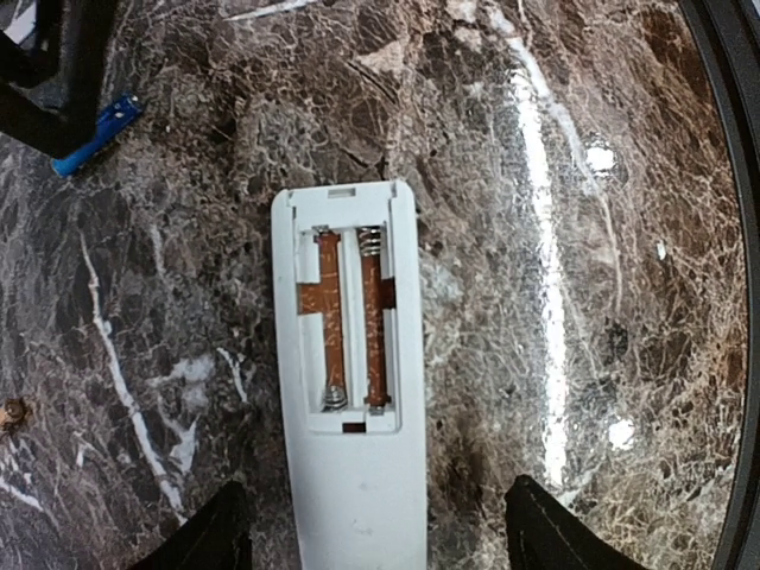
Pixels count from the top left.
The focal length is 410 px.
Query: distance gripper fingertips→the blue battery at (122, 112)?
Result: 5.9 in
